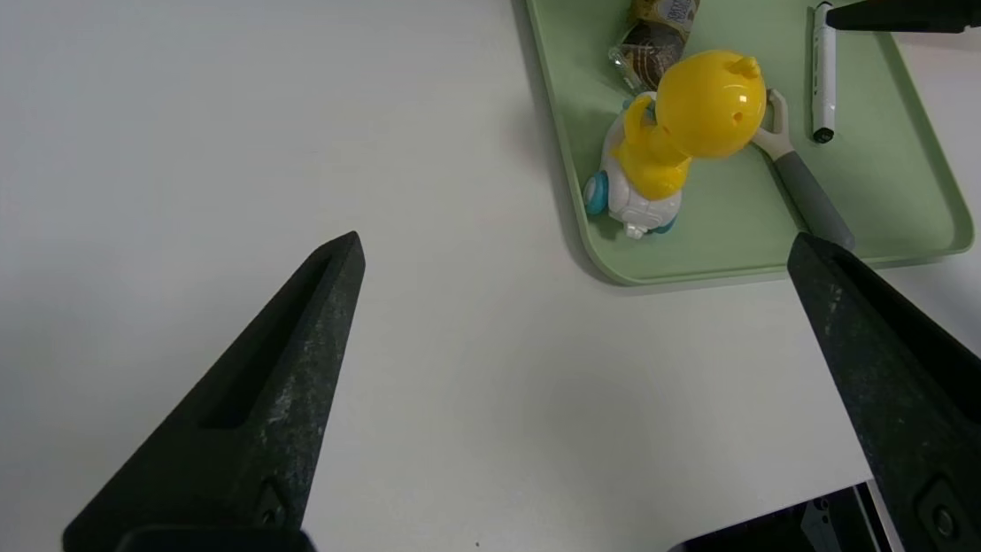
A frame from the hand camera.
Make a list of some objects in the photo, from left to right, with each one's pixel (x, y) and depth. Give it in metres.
1. yellow toy figure: [711, 104], 0.268 m
2. gray handled peeler: [820, 216], 0.406 m
3. white marker: [823, 36], 0.494 m

